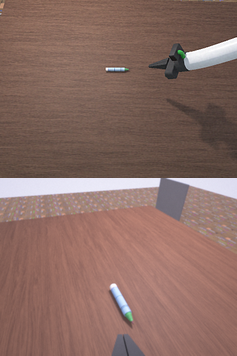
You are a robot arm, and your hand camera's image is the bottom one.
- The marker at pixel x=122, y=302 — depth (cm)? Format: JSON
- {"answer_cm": 32.8}
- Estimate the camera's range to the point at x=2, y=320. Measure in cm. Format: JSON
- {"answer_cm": 30.7}
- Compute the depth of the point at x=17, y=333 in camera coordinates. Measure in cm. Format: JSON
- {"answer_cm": 28.7}
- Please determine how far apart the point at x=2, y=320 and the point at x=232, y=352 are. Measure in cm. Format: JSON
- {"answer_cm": 44.2}
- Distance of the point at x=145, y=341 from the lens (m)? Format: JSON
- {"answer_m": 0.280}
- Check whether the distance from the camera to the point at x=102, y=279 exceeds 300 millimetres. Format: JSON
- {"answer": true}
